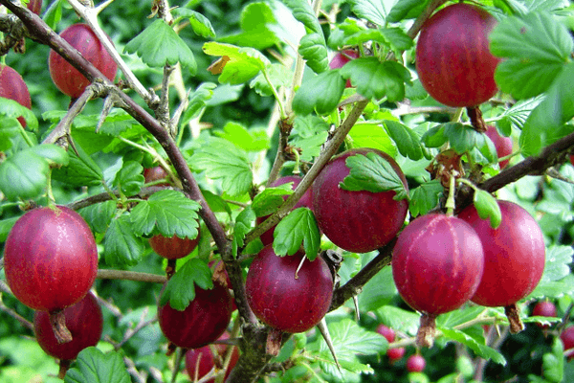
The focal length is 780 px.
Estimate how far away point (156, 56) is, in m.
0.220
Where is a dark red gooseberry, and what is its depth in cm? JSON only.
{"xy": [436, 267], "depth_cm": 16.4}
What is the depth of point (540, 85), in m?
0.145
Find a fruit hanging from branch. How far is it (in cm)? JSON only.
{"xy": [51, 261], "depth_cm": 17.6}
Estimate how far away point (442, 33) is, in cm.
16.0
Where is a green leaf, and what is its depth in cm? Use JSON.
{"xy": [162, 47], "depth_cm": 22.1}
